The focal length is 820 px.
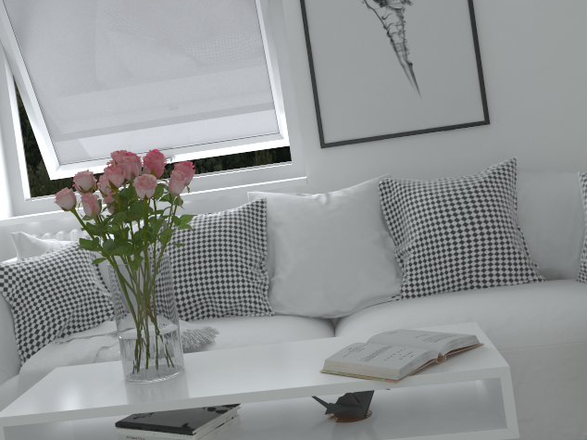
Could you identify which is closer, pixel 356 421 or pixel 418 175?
pixel 356 421

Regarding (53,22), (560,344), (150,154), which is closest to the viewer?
(150,154)

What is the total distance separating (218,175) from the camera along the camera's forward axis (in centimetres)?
379

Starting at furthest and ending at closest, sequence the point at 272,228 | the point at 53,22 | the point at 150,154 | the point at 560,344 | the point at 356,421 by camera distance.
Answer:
the point at 53,22
the point at 272,228
the point at 560,344
the point at 150,154
the point at 356,421

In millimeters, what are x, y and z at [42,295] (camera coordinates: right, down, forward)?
(-912, 277, 2941)

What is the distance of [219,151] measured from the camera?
4153mm

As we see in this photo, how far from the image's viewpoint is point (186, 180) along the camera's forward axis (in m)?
2.15

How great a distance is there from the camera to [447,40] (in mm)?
3530

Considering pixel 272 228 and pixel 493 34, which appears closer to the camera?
pixel 272 228

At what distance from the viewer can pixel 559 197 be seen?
10.1 ft

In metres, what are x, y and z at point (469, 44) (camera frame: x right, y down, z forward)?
(0.75, -0.75, 3.53)

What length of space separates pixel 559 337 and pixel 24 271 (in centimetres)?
183

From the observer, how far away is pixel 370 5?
139 inches

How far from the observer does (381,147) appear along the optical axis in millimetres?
3597

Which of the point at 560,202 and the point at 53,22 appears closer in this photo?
the point at 560,202

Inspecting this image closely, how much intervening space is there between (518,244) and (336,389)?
138 cm

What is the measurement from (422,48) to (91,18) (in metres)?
1.53

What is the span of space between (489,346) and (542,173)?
1.32 m

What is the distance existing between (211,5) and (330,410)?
2292 millimetres

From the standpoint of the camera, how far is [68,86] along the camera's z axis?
3.96m

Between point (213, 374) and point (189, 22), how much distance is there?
7.07ft

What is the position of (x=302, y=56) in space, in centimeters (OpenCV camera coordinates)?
(4, -71, 358)

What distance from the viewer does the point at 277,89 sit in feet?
13.0
